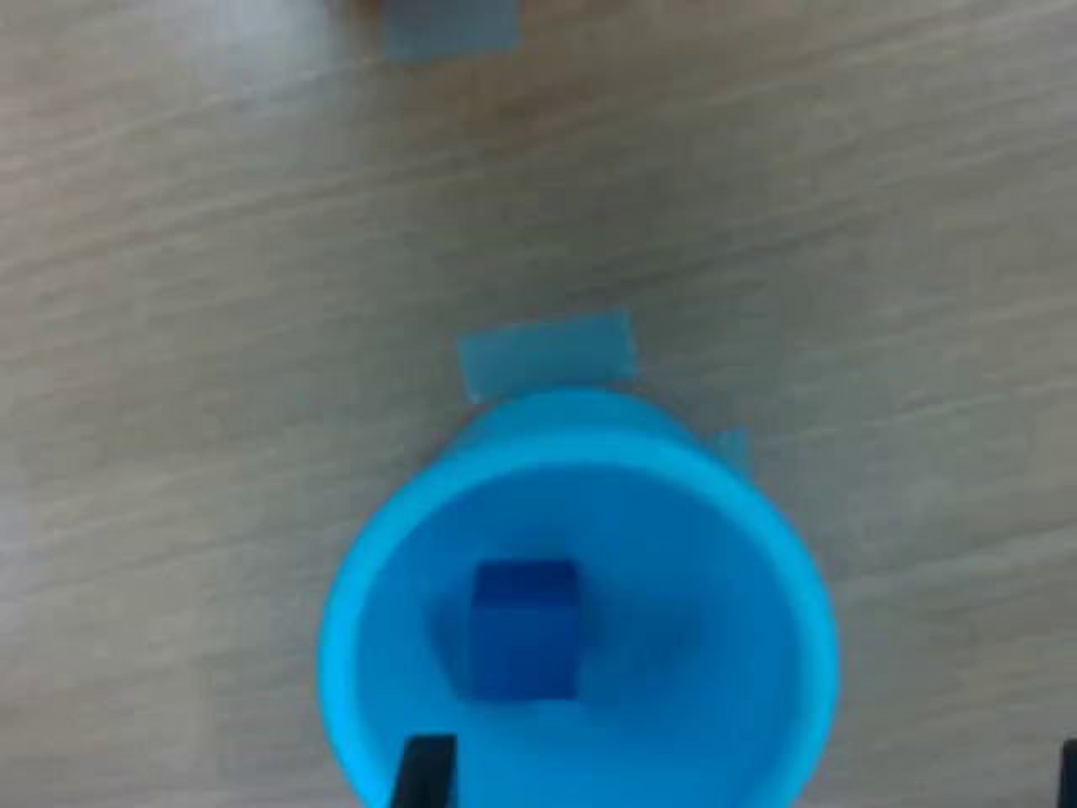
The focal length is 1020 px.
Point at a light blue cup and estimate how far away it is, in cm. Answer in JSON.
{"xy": [704, 706], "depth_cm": 24.9}
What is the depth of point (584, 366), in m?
0.260
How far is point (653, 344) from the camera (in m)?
0.258
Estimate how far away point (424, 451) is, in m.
0.267
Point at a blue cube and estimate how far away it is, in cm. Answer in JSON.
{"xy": [525, 601], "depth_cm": 24.5}
